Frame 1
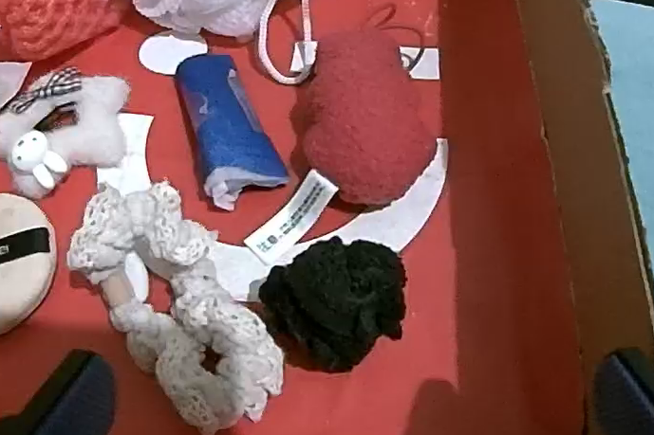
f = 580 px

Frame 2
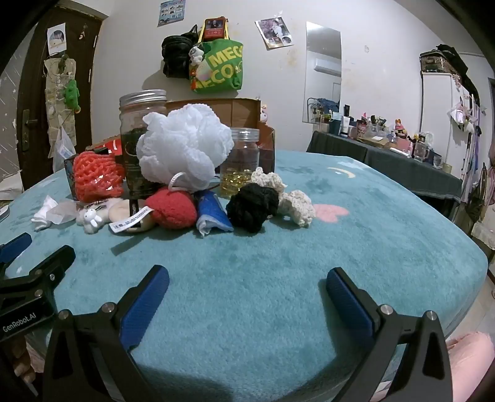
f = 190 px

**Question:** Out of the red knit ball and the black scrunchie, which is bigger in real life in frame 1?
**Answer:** red knit ball

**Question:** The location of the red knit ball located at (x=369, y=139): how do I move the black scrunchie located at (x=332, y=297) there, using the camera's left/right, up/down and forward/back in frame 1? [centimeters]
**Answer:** right: 1.1, up: 4.4 and forward: 4.4

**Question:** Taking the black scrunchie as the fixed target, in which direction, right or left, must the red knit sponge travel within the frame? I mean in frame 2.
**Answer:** right

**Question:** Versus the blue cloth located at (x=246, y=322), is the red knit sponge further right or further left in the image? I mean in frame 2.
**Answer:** left

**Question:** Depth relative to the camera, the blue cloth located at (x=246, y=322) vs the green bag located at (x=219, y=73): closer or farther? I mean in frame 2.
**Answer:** closer

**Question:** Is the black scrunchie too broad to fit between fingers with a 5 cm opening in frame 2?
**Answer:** no

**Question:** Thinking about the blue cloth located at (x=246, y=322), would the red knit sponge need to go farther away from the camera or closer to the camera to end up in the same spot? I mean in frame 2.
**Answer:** closer

